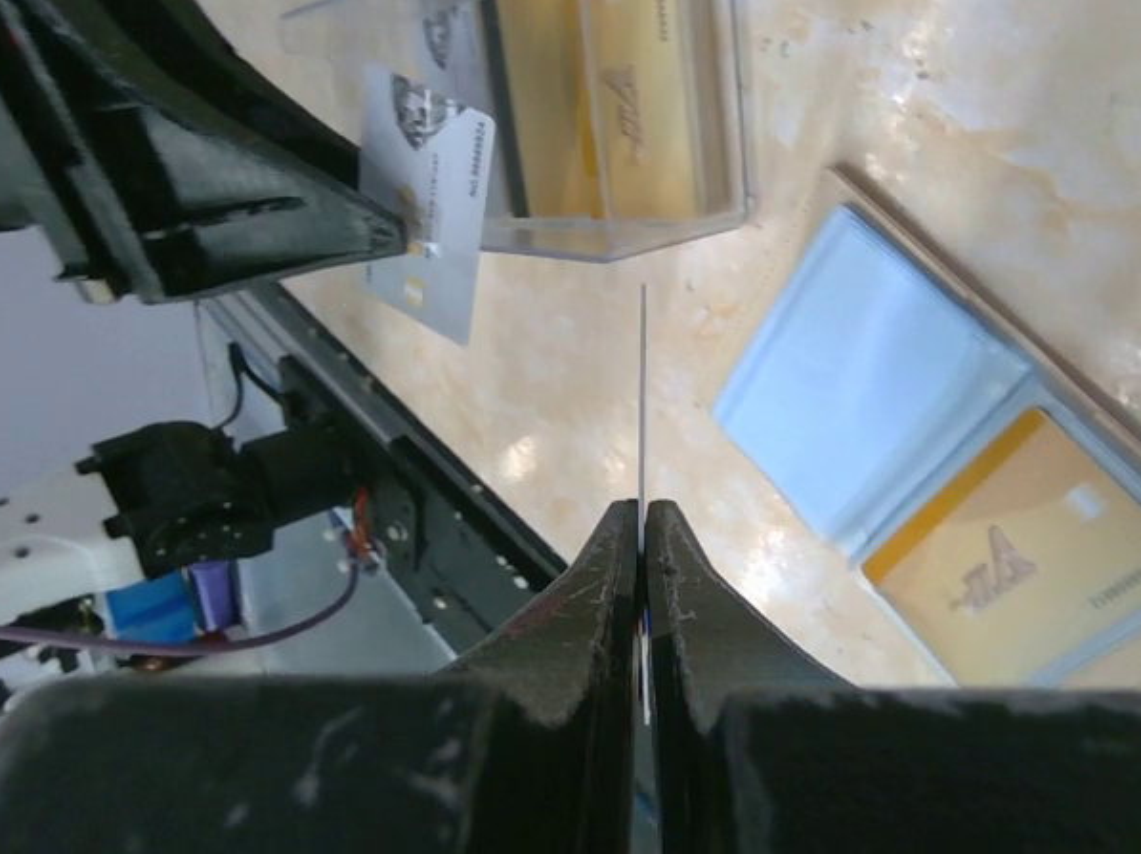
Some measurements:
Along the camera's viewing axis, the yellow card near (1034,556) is twenty-three centimetres out.
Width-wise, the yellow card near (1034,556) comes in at six centimetres.
